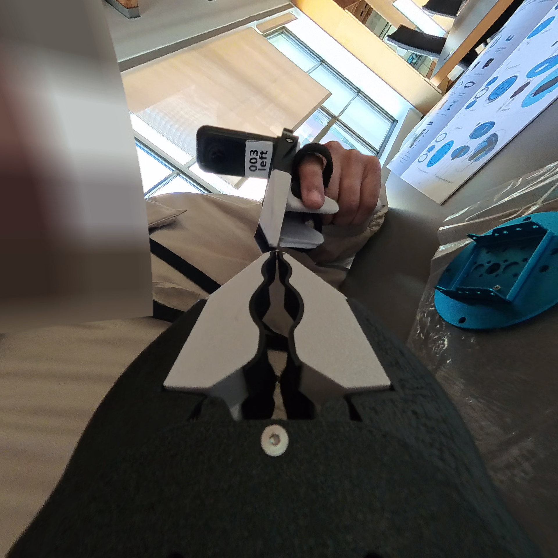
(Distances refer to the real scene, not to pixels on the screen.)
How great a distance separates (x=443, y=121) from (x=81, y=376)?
0.576 metres

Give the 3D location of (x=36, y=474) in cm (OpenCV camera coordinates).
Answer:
(-16.4, 13.2, 15.8)

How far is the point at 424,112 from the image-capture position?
150.41 inches

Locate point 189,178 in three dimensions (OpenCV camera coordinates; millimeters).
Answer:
(-810, -910, 2115)

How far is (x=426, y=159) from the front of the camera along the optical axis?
0.362m

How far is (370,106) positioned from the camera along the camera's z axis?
4.050 m

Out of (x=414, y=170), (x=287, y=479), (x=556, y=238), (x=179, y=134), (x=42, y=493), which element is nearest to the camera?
(x=287, y=479)

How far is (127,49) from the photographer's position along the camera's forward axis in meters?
2.066

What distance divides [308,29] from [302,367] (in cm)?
536.8

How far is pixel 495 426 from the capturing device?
0.325ft

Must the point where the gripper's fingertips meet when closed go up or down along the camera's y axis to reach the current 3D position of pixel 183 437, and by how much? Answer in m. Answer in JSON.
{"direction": "down", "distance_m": 0.049}

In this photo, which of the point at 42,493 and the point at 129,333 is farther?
the point at 129,333

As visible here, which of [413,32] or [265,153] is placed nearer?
[265,153]

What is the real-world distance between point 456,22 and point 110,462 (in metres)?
2.009

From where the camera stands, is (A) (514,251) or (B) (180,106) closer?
(A) (514,251)

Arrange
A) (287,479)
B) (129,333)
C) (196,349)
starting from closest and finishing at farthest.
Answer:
1. (287,479)
2. (196,349)
3. (129,333)

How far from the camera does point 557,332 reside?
0.100 meters

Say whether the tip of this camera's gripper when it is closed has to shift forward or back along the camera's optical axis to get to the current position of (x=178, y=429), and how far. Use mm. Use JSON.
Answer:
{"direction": "back", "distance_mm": 101}

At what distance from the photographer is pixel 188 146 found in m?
2.117

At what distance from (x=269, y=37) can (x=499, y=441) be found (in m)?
4.943

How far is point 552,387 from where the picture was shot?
0.092m

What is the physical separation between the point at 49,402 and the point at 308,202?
0.249 m

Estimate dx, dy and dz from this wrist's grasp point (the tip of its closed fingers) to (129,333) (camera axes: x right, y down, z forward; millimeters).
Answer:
(-140, 66, 68)

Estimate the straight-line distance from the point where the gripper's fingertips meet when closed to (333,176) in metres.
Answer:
0.117

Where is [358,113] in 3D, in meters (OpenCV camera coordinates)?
(1.305, -2.707, 3.829)

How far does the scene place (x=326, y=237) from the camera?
13.13 inches

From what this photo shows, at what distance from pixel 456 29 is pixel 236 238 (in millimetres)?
1507
